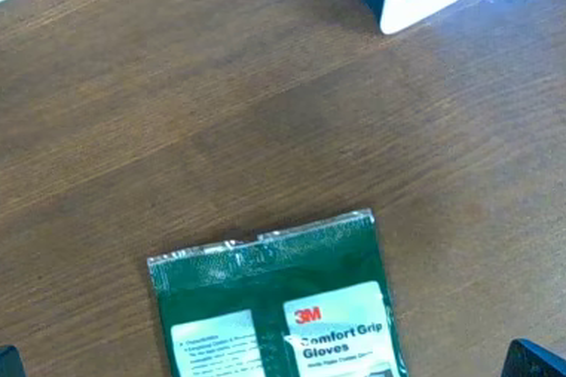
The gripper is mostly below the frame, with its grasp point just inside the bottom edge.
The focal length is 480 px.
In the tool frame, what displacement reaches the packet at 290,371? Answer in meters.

right 0.014 meters; down 0.145 meters; forward 0.141 meters

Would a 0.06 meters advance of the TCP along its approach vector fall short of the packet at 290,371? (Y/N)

Y

